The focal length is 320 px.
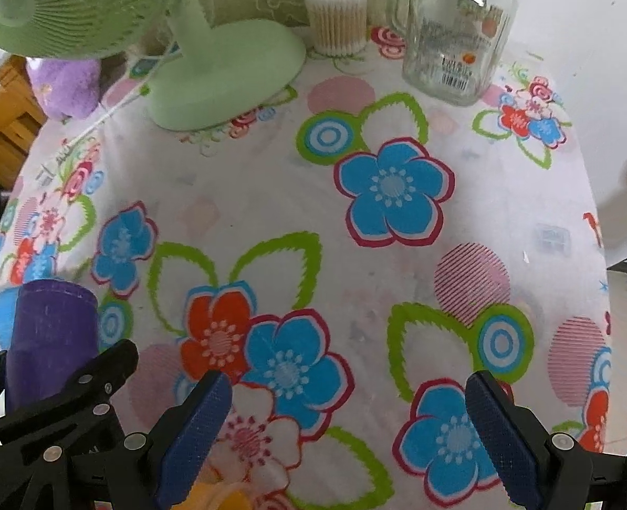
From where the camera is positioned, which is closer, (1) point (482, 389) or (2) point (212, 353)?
(1) point (482, 389)

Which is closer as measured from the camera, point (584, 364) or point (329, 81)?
point (584, 364)

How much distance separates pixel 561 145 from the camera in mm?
218

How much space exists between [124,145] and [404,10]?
1.083 feet

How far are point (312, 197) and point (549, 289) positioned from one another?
180 mm

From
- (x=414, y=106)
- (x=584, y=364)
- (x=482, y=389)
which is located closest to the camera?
(x=482, y=389)

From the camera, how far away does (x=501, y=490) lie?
0.456 ft

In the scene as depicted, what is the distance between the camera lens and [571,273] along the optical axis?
0.591ft

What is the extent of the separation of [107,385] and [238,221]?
0.14 meters

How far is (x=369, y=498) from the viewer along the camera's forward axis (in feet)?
0.50

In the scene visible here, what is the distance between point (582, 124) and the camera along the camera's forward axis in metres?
0.34

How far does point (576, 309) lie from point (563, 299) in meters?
0.01

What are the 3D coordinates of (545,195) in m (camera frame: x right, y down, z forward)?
(0.179, -0.052, 0.203)

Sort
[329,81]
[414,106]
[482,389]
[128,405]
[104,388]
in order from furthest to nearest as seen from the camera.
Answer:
[329,81] → [414,106] → [128,405] → [104,388] → [482,389]

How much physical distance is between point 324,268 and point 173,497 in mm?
163

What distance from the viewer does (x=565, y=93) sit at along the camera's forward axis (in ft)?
1.01

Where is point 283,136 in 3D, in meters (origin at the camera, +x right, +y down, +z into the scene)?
(-0.026, -0.097, 0.252)

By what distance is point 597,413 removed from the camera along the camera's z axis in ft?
0.46

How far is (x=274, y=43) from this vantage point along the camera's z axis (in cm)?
27.4

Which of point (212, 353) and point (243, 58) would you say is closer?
point (212, 353)

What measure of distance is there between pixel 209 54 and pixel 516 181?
0.30 m

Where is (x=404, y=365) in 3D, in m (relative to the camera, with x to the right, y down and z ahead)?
(0.053, 0.066, 0.179)

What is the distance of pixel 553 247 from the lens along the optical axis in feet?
0.62
